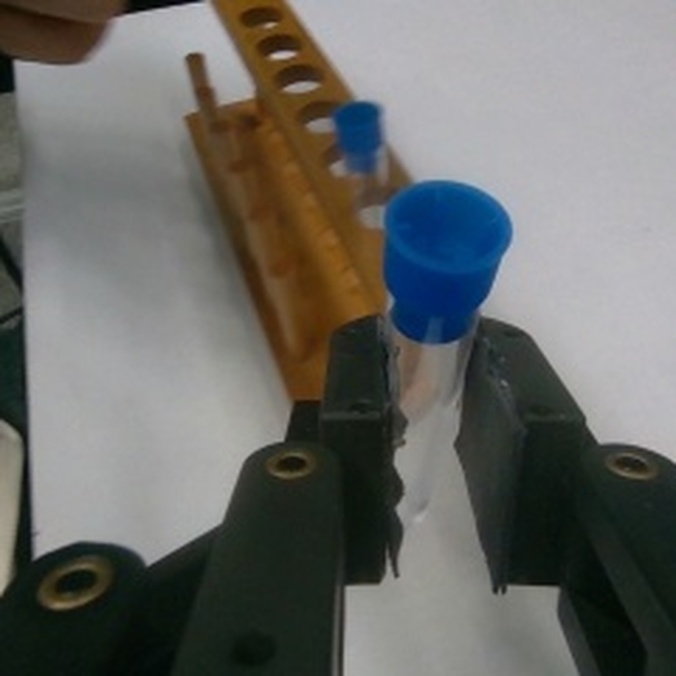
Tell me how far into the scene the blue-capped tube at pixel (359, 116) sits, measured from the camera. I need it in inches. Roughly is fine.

Somewhere near 8 in.

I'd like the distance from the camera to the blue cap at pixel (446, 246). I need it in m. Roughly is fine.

Estimated at 0.07 m.

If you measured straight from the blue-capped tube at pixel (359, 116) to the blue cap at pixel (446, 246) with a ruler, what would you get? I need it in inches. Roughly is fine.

About 6 in apart.

